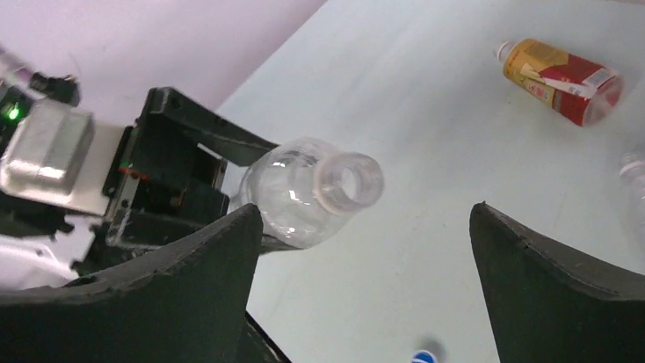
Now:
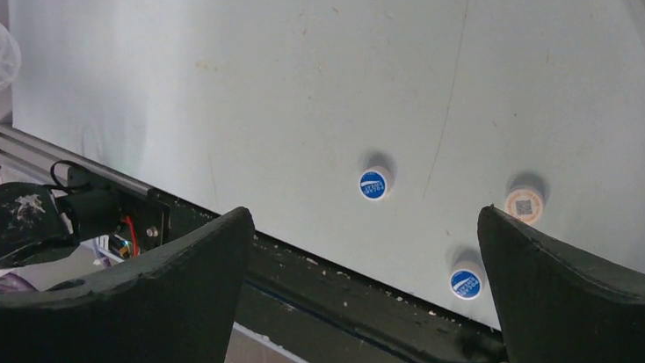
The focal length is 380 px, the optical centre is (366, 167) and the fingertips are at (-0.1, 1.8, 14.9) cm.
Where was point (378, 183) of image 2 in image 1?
out of view
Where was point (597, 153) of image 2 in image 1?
out of view
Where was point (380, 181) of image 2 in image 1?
out of view
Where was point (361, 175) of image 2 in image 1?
[414, 352]
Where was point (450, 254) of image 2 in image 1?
out of view
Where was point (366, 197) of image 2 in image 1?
out of view
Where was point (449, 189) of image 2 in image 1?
out of view
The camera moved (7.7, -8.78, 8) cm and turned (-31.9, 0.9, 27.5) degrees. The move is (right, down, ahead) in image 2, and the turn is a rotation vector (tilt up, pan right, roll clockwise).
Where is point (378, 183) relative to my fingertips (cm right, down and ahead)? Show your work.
Same point in image 1: out of view, so can't triangulate
Depth ≈ 34.0 cm
Right of the camera = (x - centre x) · depth / focal length = (378 - 366) · 34.0 / 380 = 1.1 cm
Down from the camera = (y - centre y) · depth / focal length = (183 - 167) · 34.0 / 380 = 1.4 cm
From the fingertips = (right, down, depth) - fingertips = (1.1, 1.4, 34.0) - (-0.1, 1.8, 14.9) = (1.2, -0.4, 19.1) cm
Between the fingers? no
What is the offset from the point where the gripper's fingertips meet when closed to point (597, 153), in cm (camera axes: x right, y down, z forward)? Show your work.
Same point in image 1: out of view, so can't triangulate
Depth ≈ 28.1 cm
Right of the camera ≈ 17.3 cm
Down from the camera ≈ -1.1 cm
From the fingertips = (right, down, depth) - fingertips = (17.3, -1.1, 28.1) - (-0.1, 1.8, 14.9) = (17.4, -2.9, 13.2) cm
Between the fingers? no
